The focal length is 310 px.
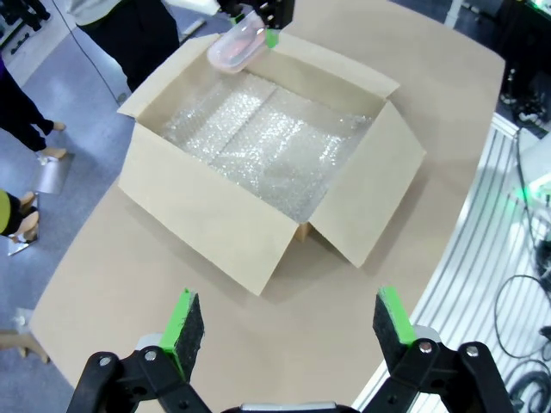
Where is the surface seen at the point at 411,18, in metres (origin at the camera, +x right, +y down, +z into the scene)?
(0.363, -0.517, 0.669)

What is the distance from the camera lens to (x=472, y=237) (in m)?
0.625

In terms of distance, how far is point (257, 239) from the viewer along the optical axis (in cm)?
43.2

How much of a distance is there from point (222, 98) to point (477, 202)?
2.085 feet

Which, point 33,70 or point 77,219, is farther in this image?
point 33,70

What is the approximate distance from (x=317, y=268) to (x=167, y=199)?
265mm

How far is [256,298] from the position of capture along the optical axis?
48.2 centimetres

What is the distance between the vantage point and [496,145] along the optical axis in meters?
0.691

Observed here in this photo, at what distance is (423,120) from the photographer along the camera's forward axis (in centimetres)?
56.0

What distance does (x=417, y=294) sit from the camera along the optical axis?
458mm

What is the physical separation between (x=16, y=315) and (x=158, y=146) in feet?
5.855

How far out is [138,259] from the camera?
52.0 centimetres

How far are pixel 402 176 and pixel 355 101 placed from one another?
0.158 meters

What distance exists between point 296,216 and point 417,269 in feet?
0.723

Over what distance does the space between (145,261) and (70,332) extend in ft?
0.749

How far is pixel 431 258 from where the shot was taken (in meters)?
0.474

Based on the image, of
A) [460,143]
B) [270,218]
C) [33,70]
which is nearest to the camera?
[270,218]

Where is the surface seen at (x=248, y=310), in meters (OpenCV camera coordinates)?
(-0.043, 0.156, 0.476)

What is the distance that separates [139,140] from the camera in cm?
49.7

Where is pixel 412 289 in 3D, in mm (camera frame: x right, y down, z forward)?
(222, 127, 462)

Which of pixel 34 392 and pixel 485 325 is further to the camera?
pixel 34 392

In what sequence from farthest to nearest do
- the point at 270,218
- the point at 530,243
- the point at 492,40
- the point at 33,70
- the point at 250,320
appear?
the point at 33,70
the point at 492,40
the point at 530,243
the point at 250,320
the point at 270,218

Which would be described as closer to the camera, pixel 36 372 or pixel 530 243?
pixel 530 243
